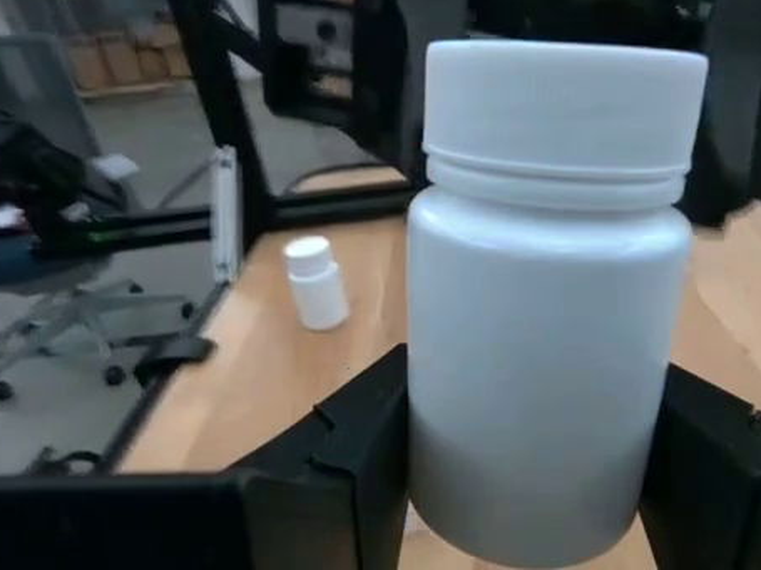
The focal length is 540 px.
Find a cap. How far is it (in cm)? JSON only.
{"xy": [566, 107], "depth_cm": 6.2}
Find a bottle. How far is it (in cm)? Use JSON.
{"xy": [551, 233], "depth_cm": 6.6}
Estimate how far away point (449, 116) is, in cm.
6.9
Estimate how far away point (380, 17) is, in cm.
14.0
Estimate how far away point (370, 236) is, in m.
0.595
